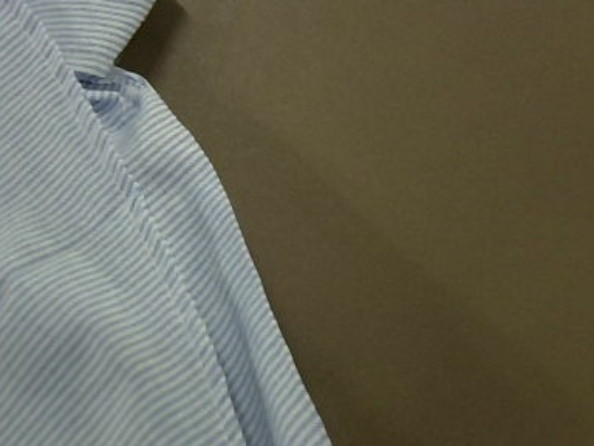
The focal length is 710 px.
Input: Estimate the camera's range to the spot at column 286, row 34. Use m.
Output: Around 0.24 m.
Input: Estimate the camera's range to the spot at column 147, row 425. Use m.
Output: Around 0.19 m.
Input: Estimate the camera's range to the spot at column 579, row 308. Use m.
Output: Around 0.22 m.
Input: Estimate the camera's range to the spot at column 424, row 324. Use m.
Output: Around 0.22 m.
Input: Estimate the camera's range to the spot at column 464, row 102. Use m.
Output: Around 0.23 m.
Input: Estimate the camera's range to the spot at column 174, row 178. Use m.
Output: Around 0.21 m.
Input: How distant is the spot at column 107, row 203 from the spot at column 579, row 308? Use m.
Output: They're about 0.14 m apart.
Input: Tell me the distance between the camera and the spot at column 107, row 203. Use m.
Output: Roughly 0.21 m from the viewpoint.
